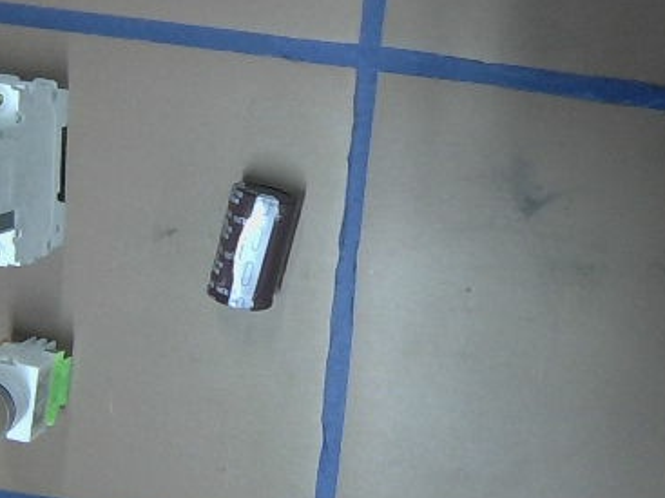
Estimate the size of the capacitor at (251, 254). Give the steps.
Real span: about 5.4 cm
Opposite edges: (238, 308), (268, 187)
Span in pixels = sqrt((268 - 238)^2 + (308 - 187)^2) = 125 px
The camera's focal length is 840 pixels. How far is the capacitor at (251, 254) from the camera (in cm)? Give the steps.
Depth = focal length * real span / span in pixels = 840 * 5.4 / 125 = 36.3 cm
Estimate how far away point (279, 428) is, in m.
0.403
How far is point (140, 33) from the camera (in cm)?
37.6
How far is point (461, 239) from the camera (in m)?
0.381
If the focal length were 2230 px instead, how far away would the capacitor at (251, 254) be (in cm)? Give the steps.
Depth = focal length * real span / span in pixels = 2230 * 5.4 / 125 = 96.3 cm
